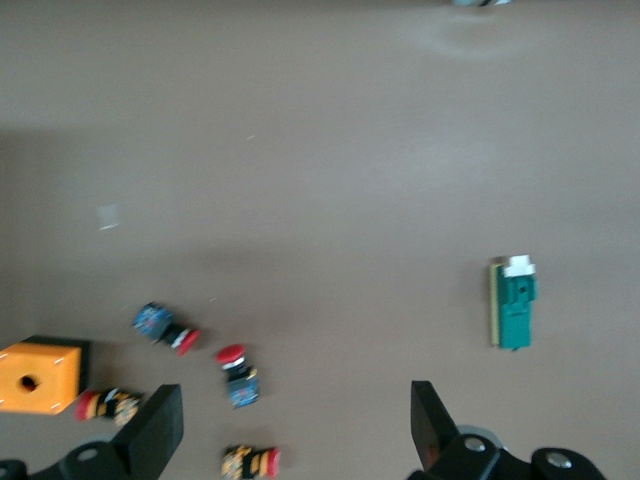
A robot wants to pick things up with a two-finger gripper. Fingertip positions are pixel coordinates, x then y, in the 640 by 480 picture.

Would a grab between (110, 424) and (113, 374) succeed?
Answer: Yes

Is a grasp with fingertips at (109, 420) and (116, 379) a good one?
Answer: Yes

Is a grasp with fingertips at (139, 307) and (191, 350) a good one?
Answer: Yes

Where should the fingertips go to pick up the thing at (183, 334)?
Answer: [[156, 343], [179, 311]]

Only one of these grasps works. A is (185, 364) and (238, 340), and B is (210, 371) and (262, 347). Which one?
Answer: B

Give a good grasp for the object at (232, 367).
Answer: [[221, 380], [261, 366]]

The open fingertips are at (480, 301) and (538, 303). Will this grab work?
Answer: Yes

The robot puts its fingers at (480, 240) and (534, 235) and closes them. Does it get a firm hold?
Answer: No

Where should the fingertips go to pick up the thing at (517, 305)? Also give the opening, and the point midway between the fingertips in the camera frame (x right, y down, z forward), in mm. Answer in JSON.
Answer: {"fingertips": [[486, 289], [533, 305]], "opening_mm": 76, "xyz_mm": [266, 76, 550]}

